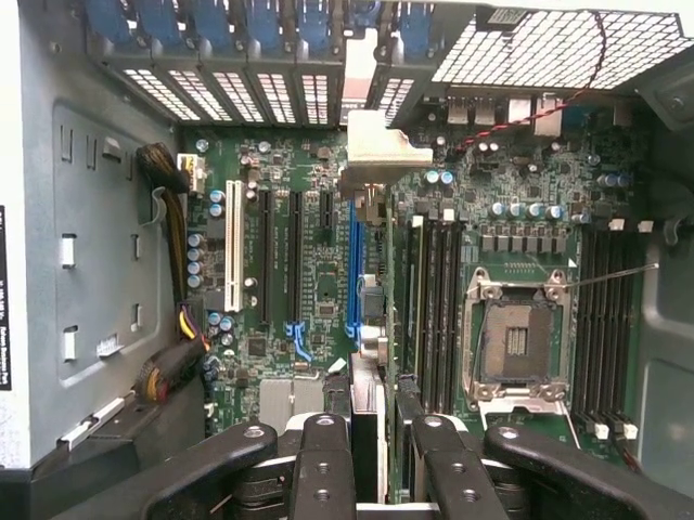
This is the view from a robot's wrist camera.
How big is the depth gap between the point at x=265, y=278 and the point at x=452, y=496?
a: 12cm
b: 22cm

b: 22cm

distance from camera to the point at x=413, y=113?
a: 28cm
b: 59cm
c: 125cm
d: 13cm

a: 28cm

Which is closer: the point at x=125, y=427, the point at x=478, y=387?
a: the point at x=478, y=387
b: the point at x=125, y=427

b: the point at x=125, y=427

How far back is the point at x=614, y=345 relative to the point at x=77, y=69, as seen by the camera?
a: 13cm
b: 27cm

a: 13cm

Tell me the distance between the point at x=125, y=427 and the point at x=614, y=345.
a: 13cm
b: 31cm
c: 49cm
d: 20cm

b: 31cm

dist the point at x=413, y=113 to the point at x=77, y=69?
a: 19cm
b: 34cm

a: 19cm

